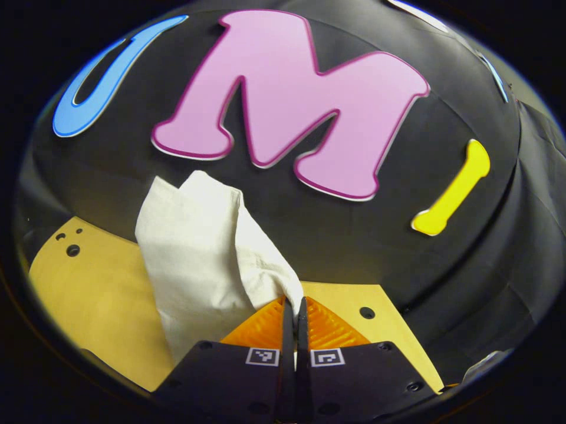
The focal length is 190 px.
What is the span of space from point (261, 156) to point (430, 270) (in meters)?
0.72

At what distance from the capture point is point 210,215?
0.549 ft

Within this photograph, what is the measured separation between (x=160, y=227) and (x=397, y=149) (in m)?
0.35

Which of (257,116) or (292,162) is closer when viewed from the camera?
(257,116)

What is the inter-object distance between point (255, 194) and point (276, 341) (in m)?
0.25

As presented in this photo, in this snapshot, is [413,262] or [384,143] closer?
[384,143]

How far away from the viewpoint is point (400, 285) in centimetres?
55.4

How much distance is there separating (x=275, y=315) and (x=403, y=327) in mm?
543

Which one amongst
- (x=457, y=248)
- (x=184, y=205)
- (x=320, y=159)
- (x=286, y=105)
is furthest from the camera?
(x=457, y=248)

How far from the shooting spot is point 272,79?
186 mm

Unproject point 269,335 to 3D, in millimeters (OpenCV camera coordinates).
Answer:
(-9, 73, 79)

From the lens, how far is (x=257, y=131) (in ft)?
0.75

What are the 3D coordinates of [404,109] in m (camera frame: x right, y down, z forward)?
(0.184, -0.184, 0.208)

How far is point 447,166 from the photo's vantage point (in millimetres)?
268

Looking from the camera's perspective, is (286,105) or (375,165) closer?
(286,105)

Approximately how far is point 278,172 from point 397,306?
2.795ft

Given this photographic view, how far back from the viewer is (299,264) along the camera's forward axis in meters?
0.42

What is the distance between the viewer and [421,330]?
50.2cm

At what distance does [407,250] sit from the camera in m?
0.42

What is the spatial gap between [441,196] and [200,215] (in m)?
0.46

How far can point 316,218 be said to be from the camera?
1.090ft

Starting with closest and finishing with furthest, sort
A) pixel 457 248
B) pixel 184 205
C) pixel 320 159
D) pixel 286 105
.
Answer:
pixel 184 205 < pixel 286 105 < pixel 320 159 < pixel 457 248

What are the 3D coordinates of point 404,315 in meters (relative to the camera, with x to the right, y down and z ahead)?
(0.550, 0.545, 0.613)
